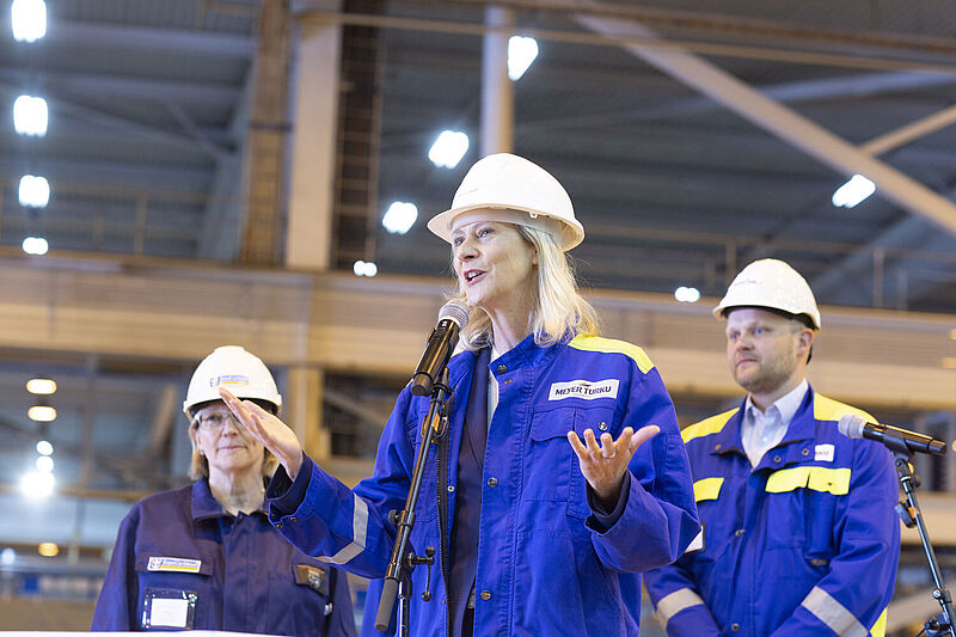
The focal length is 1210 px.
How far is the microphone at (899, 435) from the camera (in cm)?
309.6
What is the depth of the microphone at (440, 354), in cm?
263.5
